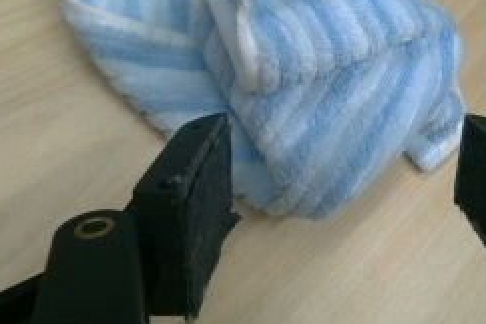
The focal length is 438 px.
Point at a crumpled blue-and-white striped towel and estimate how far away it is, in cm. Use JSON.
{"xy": [304, 46], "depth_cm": 13.3}
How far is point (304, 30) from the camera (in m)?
0.134
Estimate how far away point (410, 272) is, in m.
0.180
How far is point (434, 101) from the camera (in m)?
0.165
